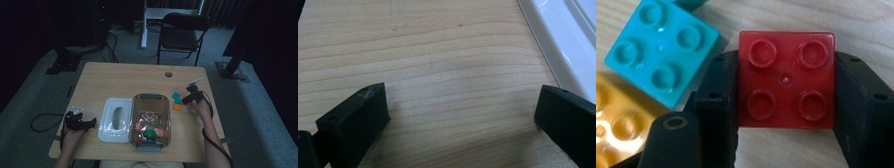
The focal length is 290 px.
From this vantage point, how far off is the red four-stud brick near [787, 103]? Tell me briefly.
9.0 centimetres.
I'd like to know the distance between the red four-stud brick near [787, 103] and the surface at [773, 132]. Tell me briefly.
I'd say 3.0 centimetres.
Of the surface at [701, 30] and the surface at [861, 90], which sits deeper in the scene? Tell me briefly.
The farther one is the surface at [701, 30].
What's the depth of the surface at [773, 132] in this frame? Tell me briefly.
Maybe 11.8 centimetres.
